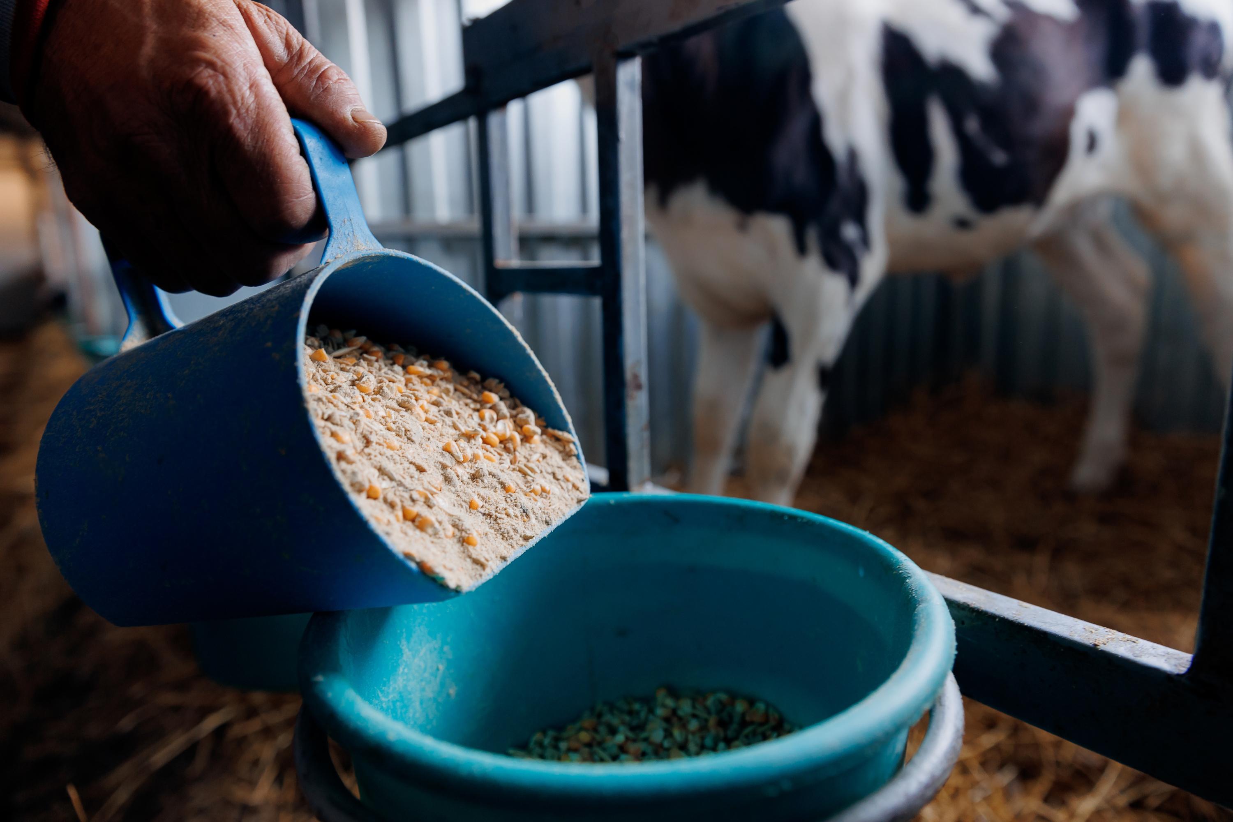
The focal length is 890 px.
Compared to the spot at (356,575), how much farther from the lens is the spot at (546,47)?
=> Around 26.7 centimeters.
How much deeper does the spot at (620,244) sit in the image than the spot at (453,626)?
=> Around 10.6 centimeters.
Estimate the distance that separates the spot at (620,244) and the metal bar at (622,268).
=> Around 1.7 centimeters.
